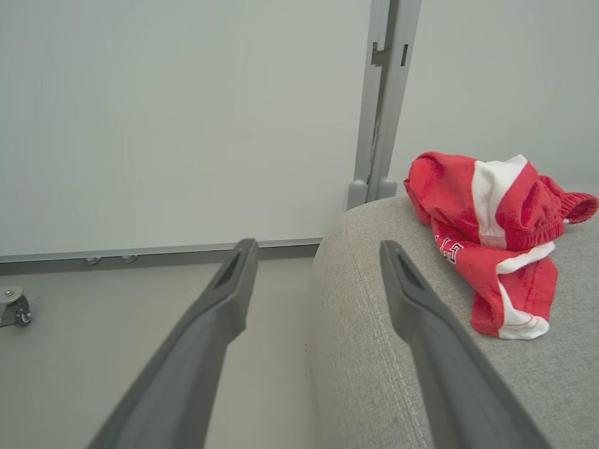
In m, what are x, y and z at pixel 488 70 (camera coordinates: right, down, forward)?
(0.373, -0.304, 0.606)

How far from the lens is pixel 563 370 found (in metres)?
0.190

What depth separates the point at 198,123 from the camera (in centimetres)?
62.6

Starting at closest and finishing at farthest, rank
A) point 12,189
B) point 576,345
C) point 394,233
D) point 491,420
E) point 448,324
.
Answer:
point 491,420 → point 448,324 → point 576,345 → point 394,233 → point 12,189

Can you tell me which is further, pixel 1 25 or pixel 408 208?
pixel 1 25

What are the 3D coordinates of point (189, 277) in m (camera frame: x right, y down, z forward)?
(-0.294, 0.140, 0.823)

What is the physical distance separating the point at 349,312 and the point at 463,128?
560 mm

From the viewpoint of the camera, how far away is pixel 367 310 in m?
0.287

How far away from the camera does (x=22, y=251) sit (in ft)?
2.501

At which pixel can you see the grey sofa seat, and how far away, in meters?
(595, 350), 0.197 meters

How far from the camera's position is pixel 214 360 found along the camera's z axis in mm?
76

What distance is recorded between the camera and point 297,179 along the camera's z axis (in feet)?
2.325

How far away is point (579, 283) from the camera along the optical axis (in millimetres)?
248

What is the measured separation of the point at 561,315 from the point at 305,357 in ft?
1.562

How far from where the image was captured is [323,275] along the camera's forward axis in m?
0.390

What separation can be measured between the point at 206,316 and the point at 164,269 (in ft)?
2.801

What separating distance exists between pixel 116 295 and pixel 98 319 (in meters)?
0.078

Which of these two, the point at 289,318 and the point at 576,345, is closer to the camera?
the point at 576,345
